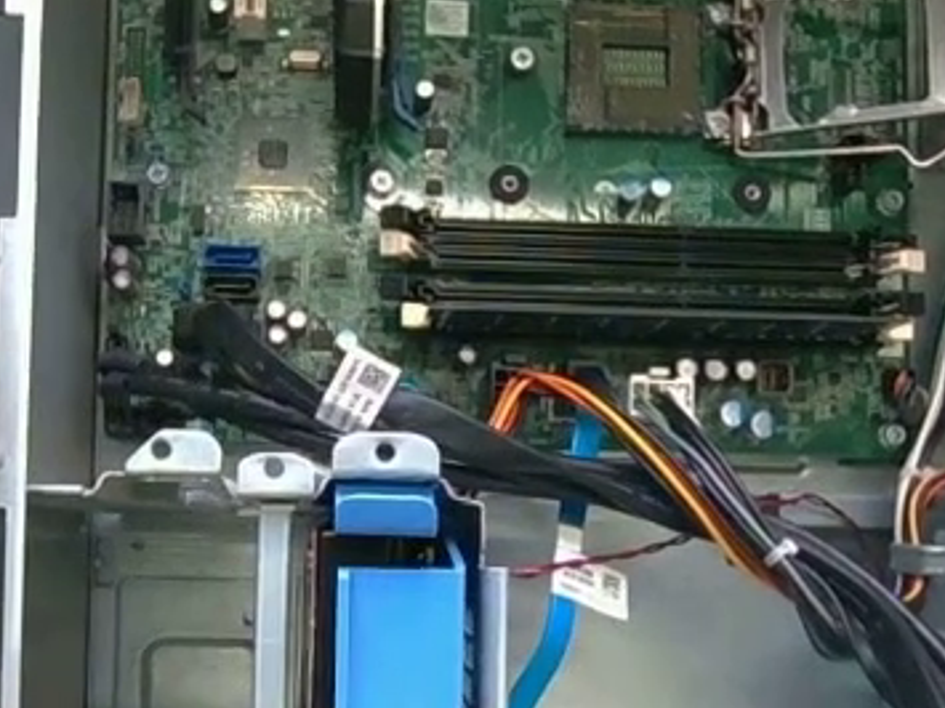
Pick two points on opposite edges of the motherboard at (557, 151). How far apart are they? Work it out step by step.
True size ≈ 22.7 cm
Edge pixels: (113, 151), (879, 151)
Apparent size = 879 - 113 = 766 px
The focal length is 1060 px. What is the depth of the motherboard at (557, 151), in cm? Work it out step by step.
Distance = focal length * true size / apparent size = 1060 * 22.7 / 766 = 31.4 cm
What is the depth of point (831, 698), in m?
0.334
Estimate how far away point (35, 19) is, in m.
0.164
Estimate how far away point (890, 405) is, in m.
0.321
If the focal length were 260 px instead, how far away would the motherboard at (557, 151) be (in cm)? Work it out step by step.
Distance = focal length * true size / apparent size = 260 * 22.7 / 766 = 7.7 cm
